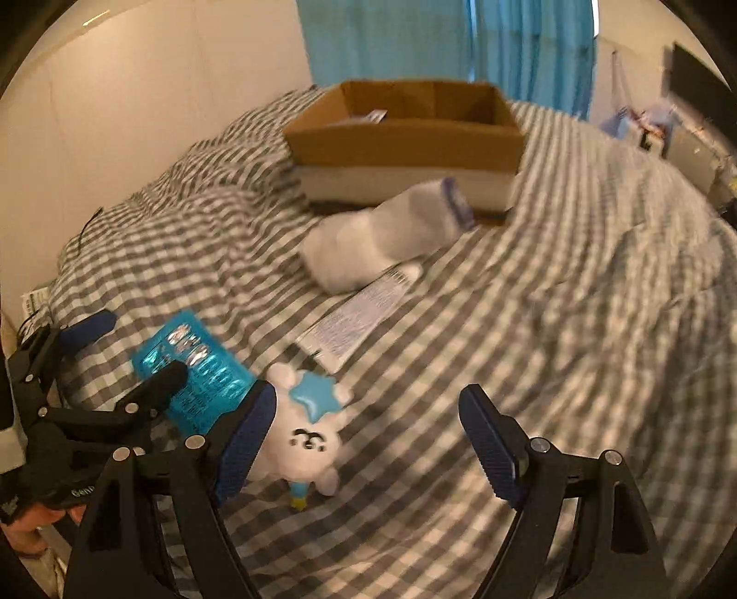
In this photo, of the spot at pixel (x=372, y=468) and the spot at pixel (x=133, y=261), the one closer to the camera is the spot at pixel (x=372, y=468).
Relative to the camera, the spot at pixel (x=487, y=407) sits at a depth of 9 centimeters.
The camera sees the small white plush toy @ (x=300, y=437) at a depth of 13 centimeters.
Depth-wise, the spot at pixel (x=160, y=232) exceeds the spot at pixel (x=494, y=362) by 5 centimeters.
